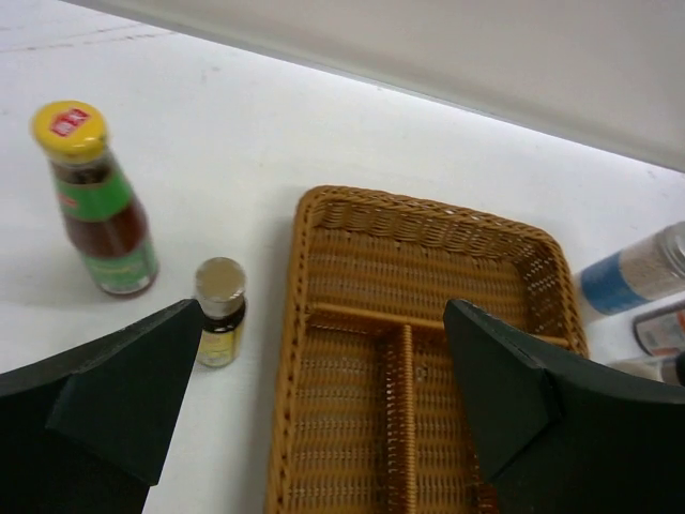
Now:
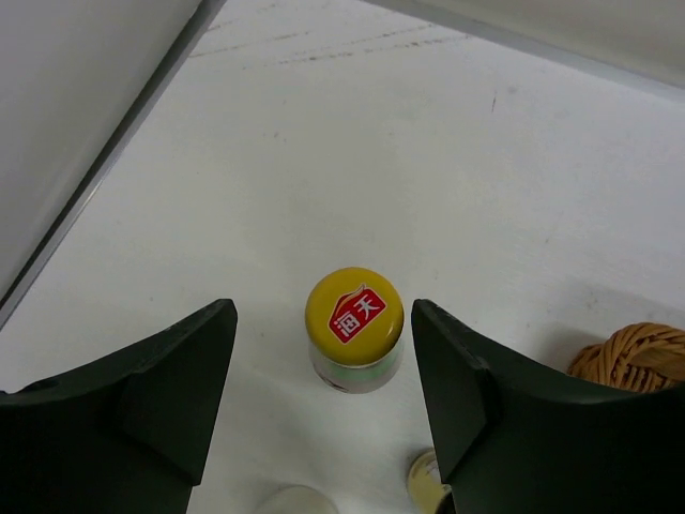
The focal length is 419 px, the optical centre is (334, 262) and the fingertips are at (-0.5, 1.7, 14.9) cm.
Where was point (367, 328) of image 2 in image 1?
[81, 129]
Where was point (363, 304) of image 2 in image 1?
[74, 117]
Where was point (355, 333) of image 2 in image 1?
[71, 132]
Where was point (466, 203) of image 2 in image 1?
[196, 147]
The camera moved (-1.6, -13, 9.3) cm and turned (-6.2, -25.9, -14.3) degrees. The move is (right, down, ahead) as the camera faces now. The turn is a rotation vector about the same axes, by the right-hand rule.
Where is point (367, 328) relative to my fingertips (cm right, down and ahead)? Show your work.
In image 1: (81, 129)
Lens distortion: small
Corrected for the turn = (81, 129) rotated by (6.2, 25.9, 14.3) degrees = (329, 66)
Disparity in y = 66 - 328 = -262 px
Pixels from centre = 66 - 262 = -196 px
Depth = (focal length * move down - pixels from centre * move ahead) / disparity = (419 * (-13) - (-196) * 9.3) / (-262) = (-5447 - (-1822.8)) / (-262) = -3624.2 / (-262) = 13.8 cm
Right of the camera = (x - centre x) * depth / focal length = (367 - 334) * 13.8 / 419 = 1.1 cm
Down from the camera = (y - centre y) * depth / focal length = (328 - 262) * 13.8 / 419 = 2.2 cm
Offset = (right, down, depth) - fingertips = (1.1, 2.2, 13.8) - (-0.5, 1.7, 14.9) = (1.6, 0.5, -1.1) cm
Would the fingertips close on that exact spot? yes
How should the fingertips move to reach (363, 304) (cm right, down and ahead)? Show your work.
In image 1: (74, 117)
Lens distortion: small
Corrected for the turn = (74, 117) rotated by (6.2, 25.9, 14.3) degrees = (326, 55)
Disparity in y = 55 - 304 = -249 px
Pixels from centre = 55 - 262 = -207 px
Depth = (focal length * move down - pixels from centre * move ahead) / disparity = (419 * (-13) - (-207) * 9.3) / (-249) = (-5447 - (-1925.1)) / (-249) = -3521.9 / (-249) = 14.1 cm
Right of the camera = (x - centre x) * depth / focal length = (363 - 334) * 14.1 / 419 = 1.0 cm
Down from the camera = (y - centre y) * depth / focal length = (304 - 262) * 14.1 / 419 = 1.4 cm
Offset = (right, down, depth) - fingertips = (1.0, 1.4, 14.1) - (-0.5, 1.7, 14.9) = (1.5, -0.3, -0.8) cm
Would the fingertips close on that exact spot? yes
